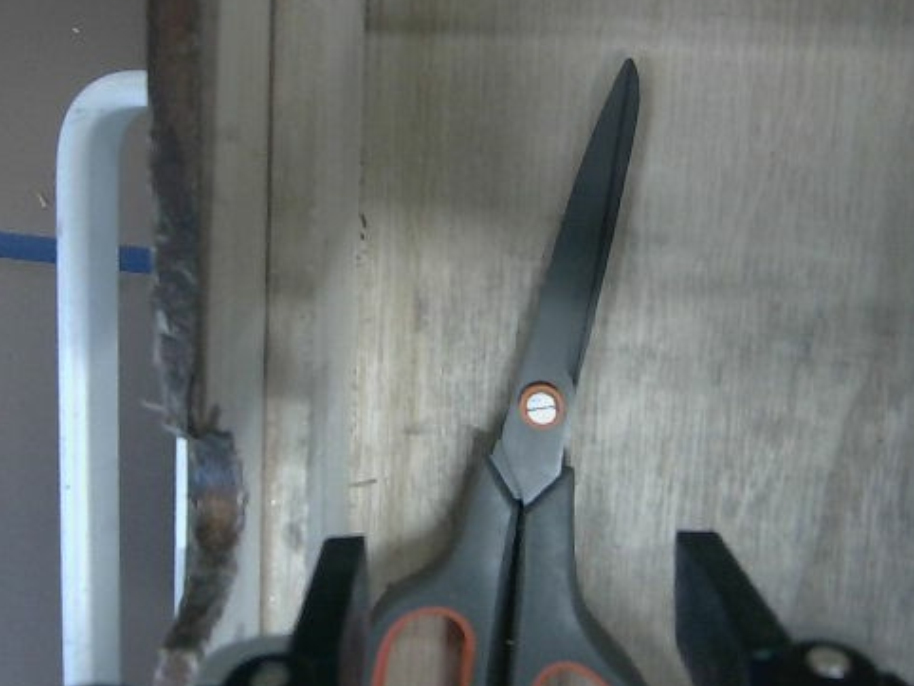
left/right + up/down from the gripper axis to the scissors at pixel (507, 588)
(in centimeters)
It's 0.1 cm right and 2.9 cm down in the gripper's frame.
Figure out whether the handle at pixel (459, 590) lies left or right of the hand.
From what I can see, left.
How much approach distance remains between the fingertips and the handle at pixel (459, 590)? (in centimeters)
About 5.2 cm.
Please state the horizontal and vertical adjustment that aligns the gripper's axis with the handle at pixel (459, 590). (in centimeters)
In the gripper's frame, pointing the fingers straight at the handle at pixel (459, 590) calls for a shift of 1.1 cm left and 2.9 cm down.
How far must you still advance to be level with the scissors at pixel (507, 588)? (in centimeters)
About 5.4 cm, forward only.
